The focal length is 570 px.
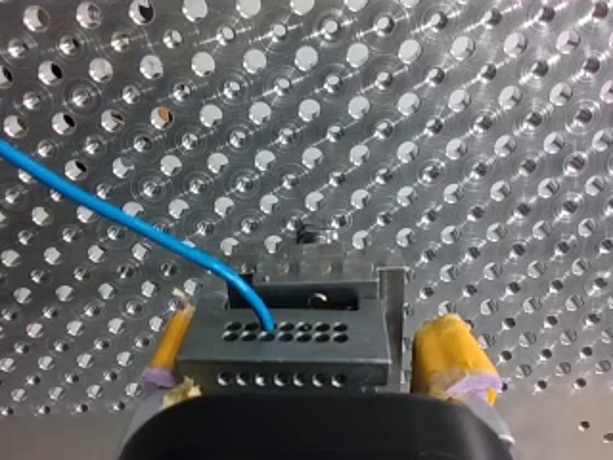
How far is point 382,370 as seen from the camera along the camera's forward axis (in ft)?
0.401

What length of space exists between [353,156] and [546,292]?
0.115 metres

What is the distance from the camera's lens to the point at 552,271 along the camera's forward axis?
10.47 inches

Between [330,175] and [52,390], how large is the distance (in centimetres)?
18.4

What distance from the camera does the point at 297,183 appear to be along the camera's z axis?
24.8 centimetres

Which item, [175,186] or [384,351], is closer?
[384,351]

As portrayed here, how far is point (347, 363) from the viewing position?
12.2cm

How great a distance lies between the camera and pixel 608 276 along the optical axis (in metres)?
0.267

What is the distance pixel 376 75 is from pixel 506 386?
6.86 inches

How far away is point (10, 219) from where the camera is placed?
0.256 metres

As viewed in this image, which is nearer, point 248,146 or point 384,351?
point 384,351

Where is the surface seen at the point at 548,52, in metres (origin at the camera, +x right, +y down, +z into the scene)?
(0.093, -0.068, 0.224)

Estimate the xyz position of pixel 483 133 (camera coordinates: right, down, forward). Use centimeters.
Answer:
(7.3, -4.0, 23.8)

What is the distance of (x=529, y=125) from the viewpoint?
0.236 m

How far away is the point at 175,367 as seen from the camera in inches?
5.19

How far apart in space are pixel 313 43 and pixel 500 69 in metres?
0.074

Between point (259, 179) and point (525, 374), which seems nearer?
point (259, 179)

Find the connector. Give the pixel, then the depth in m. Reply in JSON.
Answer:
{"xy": [286, 336], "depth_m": 0.132}
